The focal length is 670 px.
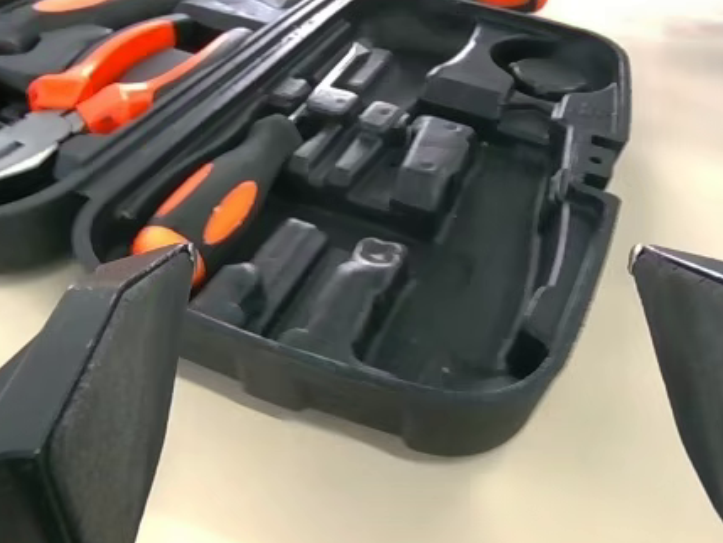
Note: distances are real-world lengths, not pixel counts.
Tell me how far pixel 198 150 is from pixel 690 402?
6.96 inches

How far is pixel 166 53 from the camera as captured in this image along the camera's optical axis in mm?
279

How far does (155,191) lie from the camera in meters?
0.204

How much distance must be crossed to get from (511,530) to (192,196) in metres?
0.124

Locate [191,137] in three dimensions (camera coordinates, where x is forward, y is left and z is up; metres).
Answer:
(0.221, 0.057, 0.045)

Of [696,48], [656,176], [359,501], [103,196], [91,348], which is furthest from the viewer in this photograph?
[696,48]

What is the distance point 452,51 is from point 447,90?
6.7 centimetres

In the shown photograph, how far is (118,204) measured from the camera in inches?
7.71

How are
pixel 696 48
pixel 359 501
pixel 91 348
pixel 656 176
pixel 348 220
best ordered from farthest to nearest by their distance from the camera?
1. pixel 696 48
2. pixel 656 176
3. pixel 348 220
4. pixel 359 501
5. pixel 91 348

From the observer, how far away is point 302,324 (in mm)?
171

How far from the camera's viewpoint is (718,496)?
3.19 inches

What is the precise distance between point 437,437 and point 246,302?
59 mm

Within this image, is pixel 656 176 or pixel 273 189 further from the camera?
pixel 656 176

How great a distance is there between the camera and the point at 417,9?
0.334m

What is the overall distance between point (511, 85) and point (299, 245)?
13.1cm

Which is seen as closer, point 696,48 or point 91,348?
point 91,348

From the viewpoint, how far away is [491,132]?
26.5cm

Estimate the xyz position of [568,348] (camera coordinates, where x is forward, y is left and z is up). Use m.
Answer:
(0.159, -0.049, -0.018)

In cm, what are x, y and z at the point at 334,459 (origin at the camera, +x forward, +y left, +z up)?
(16.8, 0.7, -4.6)

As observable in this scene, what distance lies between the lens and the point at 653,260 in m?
0.098

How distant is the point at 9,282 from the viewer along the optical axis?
0.206m

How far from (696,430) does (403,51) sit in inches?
10.78

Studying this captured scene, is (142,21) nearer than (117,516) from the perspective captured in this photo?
No
